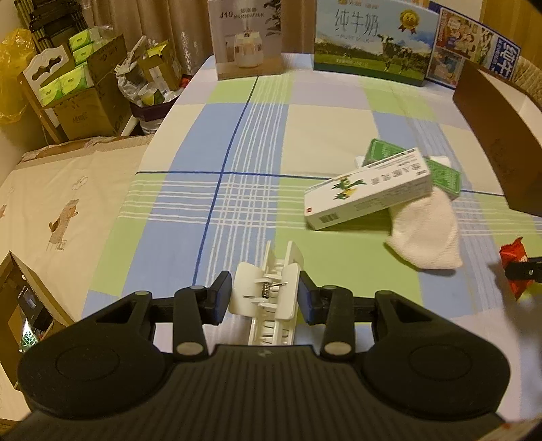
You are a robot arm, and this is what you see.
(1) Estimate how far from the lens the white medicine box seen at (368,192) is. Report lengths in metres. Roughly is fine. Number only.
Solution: 0.21
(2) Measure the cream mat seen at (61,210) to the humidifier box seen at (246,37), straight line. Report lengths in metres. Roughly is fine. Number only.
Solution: 0.77
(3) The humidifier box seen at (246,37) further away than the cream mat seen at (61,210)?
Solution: No
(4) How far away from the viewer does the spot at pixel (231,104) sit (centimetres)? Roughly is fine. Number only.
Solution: 40
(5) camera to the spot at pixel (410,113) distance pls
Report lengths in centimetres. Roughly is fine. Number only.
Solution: 39
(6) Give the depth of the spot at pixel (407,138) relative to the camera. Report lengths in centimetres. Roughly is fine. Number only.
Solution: 34
